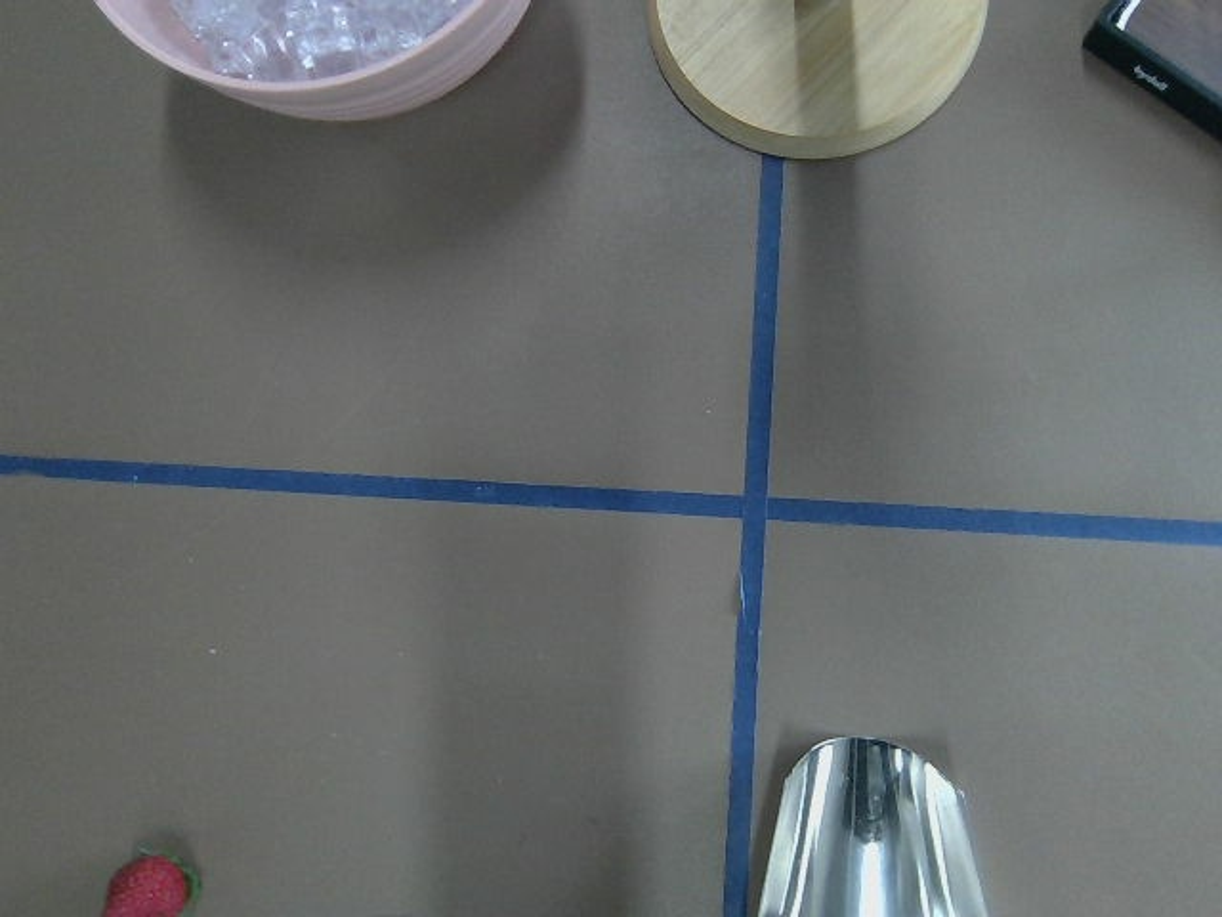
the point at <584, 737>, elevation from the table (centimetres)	0.0
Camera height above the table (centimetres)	39.7
